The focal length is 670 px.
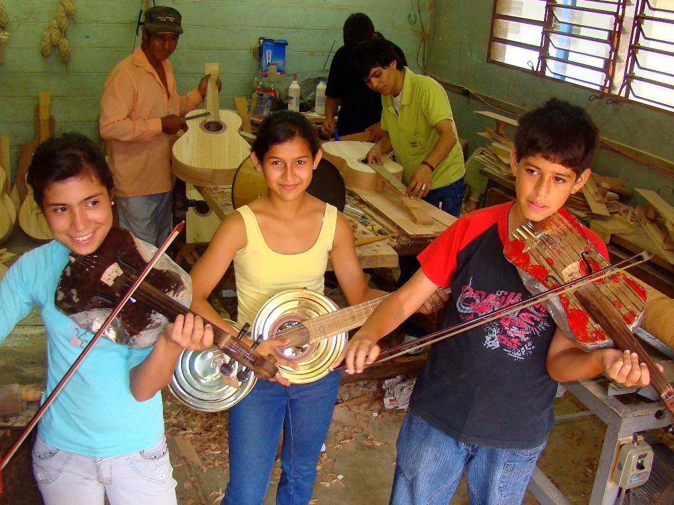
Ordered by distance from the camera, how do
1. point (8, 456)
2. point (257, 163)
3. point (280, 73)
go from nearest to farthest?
point (8, 456) → point (257, 163) → point (280, 73)

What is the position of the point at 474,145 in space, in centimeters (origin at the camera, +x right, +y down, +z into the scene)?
(159, -124, 775)

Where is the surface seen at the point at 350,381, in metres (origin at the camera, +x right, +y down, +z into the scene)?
(0.09, 0.84, 4.36)

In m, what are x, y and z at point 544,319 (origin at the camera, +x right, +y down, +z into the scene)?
(0.63, 0.20, 2.05)

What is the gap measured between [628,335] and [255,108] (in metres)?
6.05

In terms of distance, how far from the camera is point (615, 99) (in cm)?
571

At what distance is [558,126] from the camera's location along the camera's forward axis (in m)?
1.92

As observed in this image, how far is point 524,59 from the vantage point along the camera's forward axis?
22.8 ft

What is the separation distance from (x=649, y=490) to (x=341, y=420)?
1.80m

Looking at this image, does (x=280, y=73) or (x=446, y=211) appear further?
(x=280, y=73)

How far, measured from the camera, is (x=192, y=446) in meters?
3.82

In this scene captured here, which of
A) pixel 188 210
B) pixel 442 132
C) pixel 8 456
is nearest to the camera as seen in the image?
pixel 8 456

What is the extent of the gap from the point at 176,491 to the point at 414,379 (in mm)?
1691

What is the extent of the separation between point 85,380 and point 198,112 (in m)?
3.45

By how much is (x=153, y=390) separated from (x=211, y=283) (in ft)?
2.18

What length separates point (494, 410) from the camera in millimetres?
2143

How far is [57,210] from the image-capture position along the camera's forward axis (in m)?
1.86

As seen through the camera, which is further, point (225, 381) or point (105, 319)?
point (225, 381)

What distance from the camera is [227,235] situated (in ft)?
8.22

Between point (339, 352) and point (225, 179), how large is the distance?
2.19m

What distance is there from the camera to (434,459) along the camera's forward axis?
7.43ft

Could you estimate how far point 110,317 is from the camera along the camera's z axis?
159 cm

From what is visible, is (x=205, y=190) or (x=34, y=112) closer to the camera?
(x=205, y=190)
